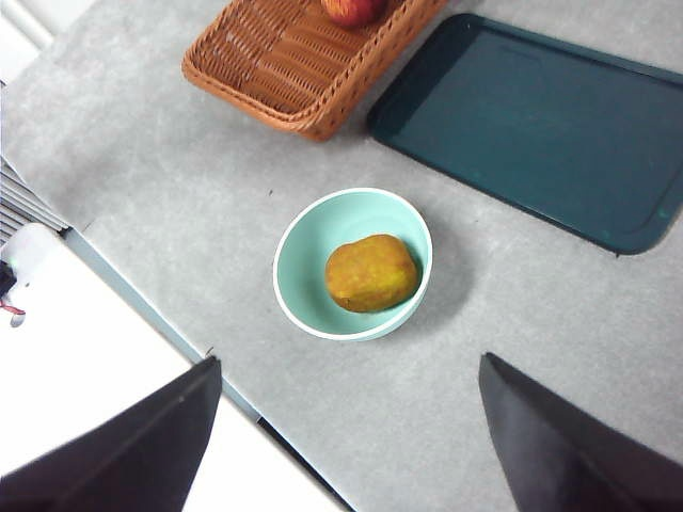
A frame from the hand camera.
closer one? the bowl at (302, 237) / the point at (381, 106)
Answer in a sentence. Of the bowl at (302, 237) and the point at (381, 106), nearest the camera position is the bowl at (302, 237).
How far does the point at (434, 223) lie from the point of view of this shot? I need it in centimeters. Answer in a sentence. Relative to the camera, the point at (434, 223) sits at a depth of 40.4 centimeters.
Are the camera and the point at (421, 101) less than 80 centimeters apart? Yep
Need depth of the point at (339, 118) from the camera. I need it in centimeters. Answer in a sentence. Relative to the camera, the point at (339, 118) sits at a depth of 46.0 centimeters.
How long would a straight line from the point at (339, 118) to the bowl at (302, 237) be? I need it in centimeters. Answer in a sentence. Measured in 3D, the distance from the point at (339, 118) to the bowl at (302, 237) is 13.8 centimeters.
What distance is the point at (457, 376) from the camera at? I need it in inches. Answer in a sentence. The range from the camera to the point at (457, 376) is 13.6 inches.
